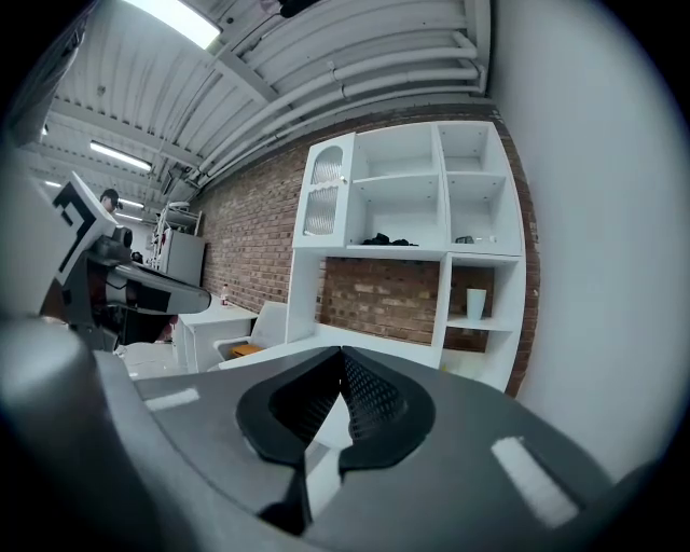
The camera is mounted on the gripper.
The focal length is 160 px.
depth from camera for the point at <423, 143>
approx. 718 millimetres
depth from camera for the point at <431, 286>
approx. 819 millimetres
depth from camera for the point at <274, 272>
approx. 1327 millimetres
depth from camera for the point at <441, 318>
approx. 546 millimetres
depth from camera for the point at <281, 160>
approx. 1495 millimetres
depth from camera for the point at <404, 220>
approx. 846 millimetres
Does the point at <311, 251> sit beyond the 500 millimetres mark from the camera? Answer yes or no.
yes
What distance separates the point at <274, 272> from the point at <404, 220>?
approx. 1086 millimetres
